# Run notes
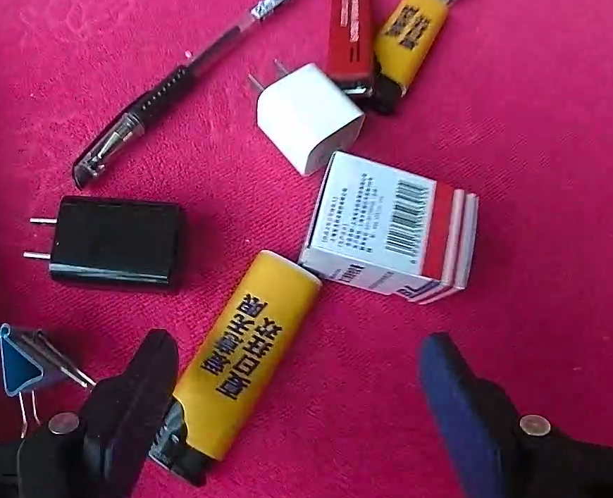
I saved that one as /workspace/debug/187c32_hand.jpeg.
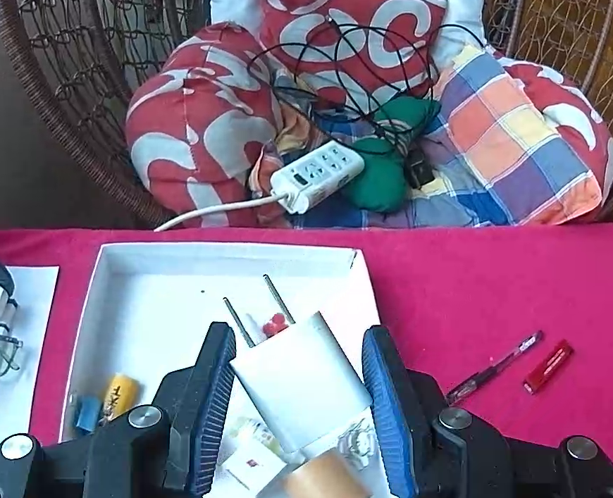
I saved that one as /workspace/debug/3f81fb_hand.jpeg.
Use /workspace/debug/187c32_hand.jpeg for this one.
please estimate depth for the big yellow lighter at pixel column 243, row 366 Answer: 129 mm.
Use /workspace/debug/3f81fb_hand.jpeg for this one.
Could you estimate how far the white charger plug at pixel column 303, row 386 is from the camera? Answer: 100 mm.
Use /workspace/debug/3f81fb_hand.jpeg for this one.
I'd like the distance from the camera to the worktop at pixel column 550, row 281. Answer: 471 mm.
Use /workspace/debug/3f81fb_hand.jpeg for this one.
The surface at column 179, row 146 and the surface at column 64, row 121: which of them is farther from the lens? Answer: The surface at column 179, row 146.
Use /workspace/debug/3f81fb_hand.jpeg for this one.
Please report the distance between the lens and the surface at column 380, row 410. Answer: 95 mm.
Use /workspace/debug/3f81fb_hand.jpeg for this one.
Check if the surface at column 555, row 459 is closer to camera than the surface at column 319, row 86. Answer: Yes.
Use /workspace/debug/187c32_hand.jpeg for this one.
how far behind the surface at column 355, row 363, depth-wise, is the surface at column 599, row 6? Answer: 86 mm.
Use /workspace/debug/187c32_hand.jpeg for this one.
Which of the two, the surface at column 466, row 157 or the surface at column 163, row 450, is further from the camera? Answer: The surface at column 466, row 157.
